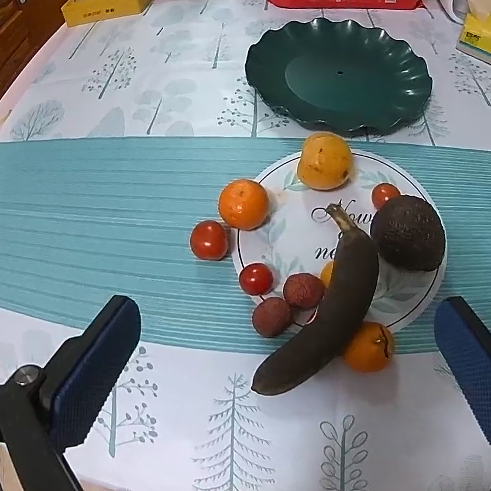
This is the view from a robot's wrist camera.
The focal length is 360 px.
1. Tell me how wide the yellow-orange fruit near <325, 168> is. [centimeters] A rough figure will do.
around 5 centimeters
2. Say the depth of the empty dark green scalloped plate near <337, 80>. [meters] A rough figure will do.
around 0.45 meters
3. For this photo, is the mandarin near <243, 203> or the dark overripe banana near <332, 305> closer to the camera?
the dark overripe banana
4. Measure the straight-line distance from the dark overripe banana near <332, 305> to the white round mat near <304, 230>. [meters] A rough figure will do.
around 0.10 meters
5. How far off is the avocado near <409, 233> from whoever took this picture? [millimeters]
around 275 millimeters
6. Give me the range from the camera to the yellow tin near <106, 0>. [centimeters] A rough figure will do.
around 56 centimeters
